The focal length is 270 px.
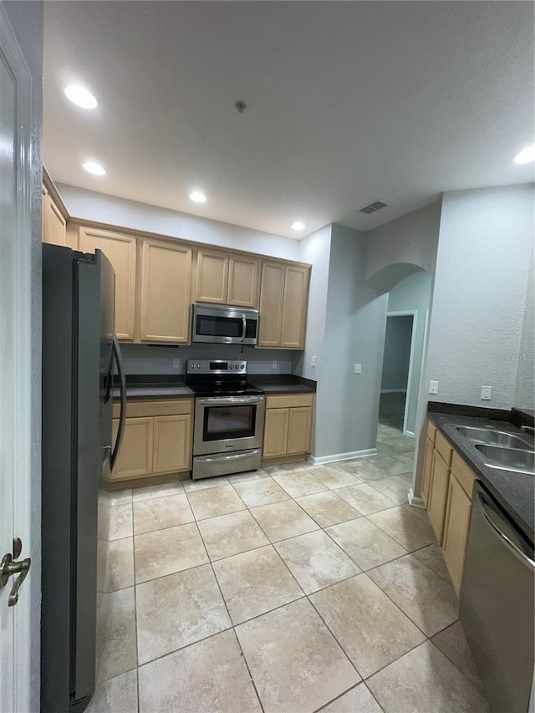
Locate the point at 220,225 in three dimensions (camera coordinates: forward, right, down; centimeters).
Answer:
(334, -58, -162)

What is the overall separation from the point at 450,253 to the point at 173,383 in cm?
308

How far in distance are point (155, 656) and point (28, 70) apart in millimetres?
2234

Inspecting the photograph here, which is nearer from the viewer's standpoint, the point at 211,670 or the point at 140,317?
the point at 211,670

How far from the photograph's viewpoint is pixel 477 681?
124 cm

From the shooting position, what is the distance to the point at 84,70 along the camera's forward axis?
1.43m

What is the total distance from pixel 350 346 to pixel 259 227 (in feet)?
6.23

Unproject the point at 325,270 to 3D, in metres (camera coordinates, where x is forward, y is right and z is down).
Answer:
(3.27, 0.70, -1.04)

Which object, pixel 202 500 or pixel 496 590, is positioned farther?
pixel 202 500

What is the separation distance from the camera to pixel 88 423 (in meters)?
0.97

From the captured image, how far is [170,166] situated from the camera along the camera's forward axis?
225cm

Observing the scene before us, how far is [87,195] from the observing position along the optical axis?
2752 millimetres

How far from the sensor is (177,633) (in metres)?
1.38

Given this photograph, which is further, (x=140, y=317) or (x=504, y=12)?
(x=140, y=317)

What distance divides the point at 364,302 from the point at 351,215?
1040mm

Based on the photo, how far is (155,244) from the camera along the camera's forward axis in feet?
9.01

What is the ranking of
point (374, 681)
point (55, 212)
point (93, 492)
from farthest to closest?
point (55, 212) > point (374, 681) > point (93, 492)

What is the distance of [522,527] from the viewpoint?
39.4 inches

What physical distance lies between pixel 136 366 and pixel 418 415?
3000 mm

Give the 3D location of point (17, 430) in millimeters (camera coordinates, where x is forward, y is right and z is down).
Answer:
(701, -647, 192)

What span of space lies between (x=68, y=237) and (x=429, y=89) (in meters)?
2.86

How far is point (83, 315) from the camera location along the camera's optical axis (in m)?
0.93

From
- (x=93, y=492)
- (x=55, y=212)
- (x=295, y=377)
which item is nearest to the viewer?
(x=93, y=492)
